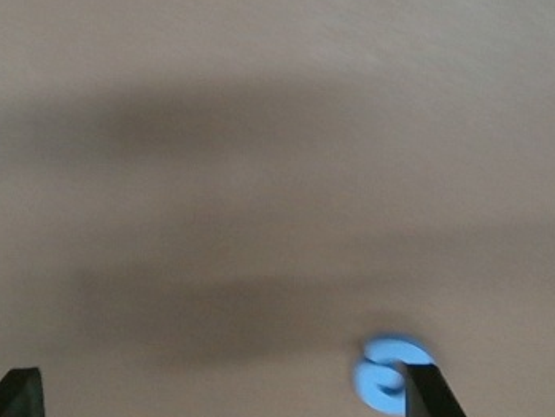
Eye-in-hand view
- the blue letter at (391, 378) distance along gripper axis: 8.0 cm
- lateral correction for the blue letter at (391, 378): 6.3 cm right
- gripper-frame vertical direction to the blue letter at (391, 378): down
